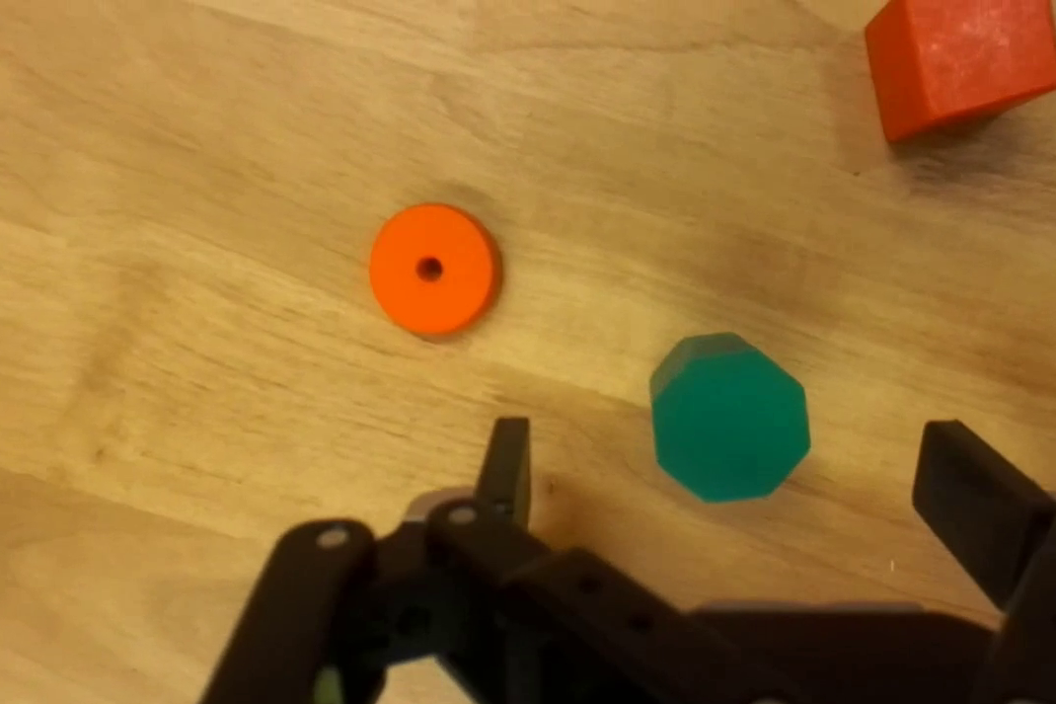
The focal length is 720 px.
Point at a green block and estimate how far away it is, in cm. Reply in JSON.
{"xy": [729, 401], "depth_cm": 16.9}
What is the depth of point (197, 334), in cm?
22.1
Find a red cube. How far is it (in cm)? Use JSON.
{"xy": [962, 52], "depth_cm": 16.9}
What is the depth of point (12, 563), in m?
0.234
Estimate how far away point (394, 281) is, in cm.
20.5
